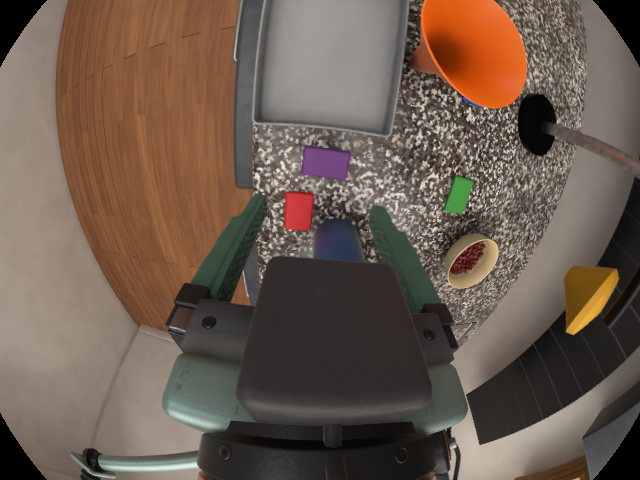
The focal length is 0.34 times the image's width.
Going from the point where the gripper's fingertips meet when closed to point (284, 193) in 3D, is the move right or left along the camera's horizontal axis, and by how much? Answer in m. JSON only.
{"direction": "left", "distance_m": 0.048}

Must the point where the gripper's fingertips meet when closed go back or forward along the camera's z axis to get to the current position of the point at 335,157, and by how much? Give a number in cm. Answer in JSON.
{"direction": "forward", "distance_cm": 9.3}

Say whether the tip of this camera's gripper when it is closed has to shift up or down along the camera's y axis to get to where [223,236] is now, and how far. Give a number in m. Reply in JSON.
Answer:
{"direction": "down", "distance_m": 0.022}

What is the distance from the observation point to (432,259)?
363mm

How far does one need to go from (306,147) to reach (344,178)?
0.06 metres

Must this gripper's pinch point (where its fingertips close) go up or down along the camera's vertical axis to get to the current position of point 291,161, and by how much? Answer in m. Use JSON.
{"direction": "up", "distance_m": 0.078}

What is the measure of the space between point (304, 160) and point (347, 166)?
5.5cm

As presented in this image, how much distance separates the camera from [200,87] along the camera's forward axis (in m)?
0.90

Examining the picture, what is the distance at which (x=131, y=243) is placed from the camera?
1499 millimetres

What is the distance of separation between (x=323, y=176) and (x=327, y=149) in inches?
1.42

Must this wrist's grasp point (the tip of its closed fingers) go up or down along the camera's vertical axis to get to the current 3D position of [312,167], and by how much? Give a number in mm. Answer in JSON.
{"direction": "up", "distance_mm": 68}

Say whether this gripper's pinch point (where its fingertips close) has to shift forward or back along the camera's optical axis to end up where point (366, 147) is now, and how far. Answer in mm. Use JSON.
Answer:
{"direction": "forward", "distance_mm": 92}

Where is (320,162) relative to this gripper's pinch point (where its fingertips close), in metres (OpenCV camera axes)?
(0.001, -0.074, 0.097)

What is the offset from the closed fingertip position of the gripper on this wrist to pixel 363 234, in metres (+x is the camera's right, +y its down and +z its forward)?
(0.068, 0.015, 0.167)

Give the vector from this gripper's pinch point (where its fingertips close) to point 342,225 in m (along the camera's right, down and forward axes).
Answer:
(0.032, 0.004, 0.134)

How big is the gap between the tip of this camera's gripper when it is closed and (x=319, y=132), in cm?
13.7

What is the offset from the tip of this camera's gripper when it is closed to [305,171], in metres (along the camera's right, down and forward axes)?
(-0.018, -0.064, 0.103)

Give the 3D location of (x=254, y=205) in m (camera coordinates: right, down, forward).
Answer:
(-0.044, -0.023, 0.142)

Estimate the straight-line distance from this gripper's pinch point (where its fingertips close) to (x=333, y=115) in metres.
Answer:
0.14

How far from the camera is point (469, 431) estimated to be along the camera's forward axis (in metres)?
1.10
